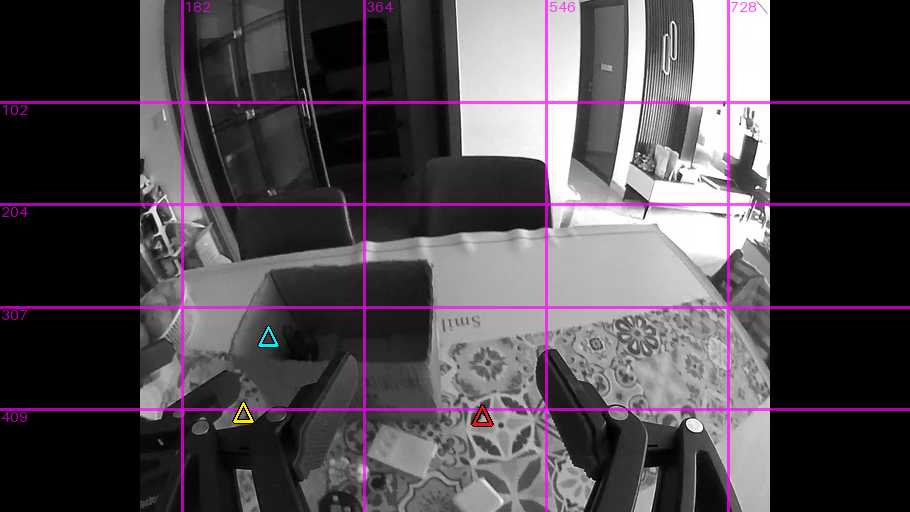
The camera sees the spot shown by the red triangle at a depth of 33.8cm.
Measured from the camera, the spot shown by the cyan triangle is 32.2cm away.
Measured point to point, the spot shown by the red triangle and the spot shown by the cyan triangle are 30.7cm apart.
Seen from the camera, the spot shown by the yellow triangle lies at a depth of 31.6cm.
